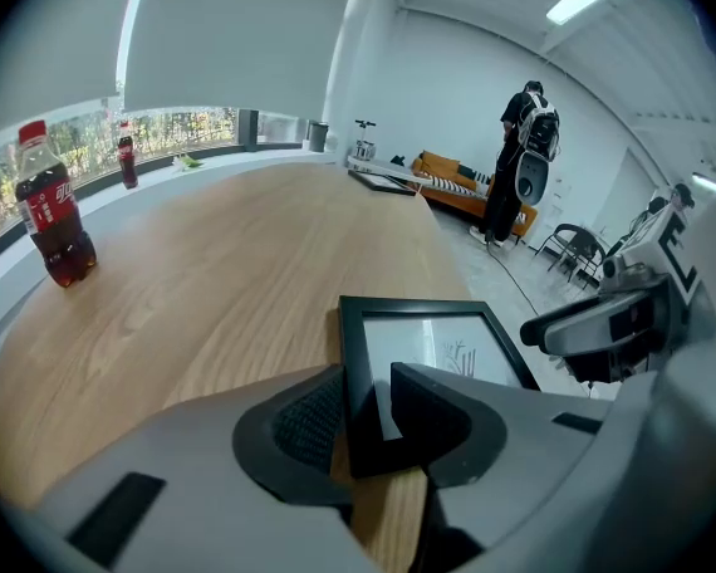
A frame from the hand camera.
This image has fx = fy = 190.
1. I need to know which is nearer the camera, the table at (215,293) or the spot at (278,268).
The table at (215,293)
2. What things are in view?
There are two cola bottles, black frames, a wooden table, an orange sofa, a chair, a person with a backpack and parts of a robot.
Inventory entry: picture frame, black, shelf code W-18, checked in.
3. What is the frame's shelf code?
The frame's shelf code is W-18.
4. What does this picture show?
A gripper reaches toward a black picture frame on a wooden table, with cola bottles by the window and a person standing in the background.
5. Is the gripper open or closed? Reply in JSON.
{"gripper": "open"}
6. which is nearer, the spot at (216,155) or the spot at (288,138)
The spot at (216,155)
7. Distance from camera: which is greater, the spot at (433,140) or the spot at (327,256)?
The spot at (433,140)
8. Which lies at a shorter distance from the camera: the spot at (476,146) or the spot at (269,180)?
The spot at (269,180)
